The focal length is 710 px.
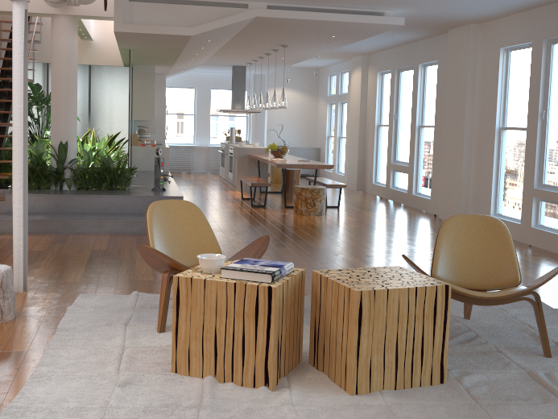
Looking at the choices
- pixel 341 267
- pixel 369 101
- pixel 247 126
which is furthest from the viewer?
pixel 247 126

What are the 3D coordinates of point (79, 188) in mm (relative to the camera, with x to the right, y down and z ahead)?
(-2709, -290, 9646)

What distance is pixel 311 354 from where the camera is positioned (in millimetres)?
3886

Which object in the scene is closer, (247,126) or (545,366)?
(545,366)

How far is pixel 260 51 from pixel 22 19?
24.3ft

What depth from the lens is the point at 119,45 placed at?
941 centimetres

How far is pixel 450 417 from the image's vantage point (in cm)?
326

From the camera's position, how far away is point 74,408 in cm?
319

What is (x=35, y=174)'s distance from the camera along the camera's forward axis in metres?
8.96

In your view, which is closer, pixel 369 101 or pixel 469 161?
pixel 469 161

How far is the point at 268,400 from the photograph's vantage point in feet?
11.1

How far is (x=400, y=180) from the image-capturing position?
12560 mm

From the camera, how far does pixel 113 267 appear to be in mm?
6233

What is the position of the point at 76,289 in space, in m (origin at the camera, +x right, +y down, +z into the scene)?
(-1.53, 0.61, 5.41)

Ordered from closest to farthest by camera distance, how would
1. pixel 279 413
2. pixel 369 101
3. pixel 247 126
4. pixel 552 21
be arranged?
pixel 279 413, pixel 552 21, pixel 369 101, pixel 247 126

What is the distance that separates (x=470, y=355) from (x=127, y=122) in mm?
10359

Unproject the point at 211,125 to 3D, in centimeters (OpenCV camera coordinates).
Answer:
(-173, -216, 1821)

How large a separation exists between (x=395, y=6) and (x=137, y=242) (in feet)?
13.2

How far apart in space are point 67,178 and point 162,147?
161 inches

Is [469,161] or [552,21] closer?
[552,21]

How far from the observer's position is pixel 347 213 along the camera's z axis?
35.1 feet

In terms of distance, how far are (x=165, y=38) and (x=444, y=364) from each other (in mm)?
5940

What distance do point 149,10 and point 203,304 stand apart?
540cm
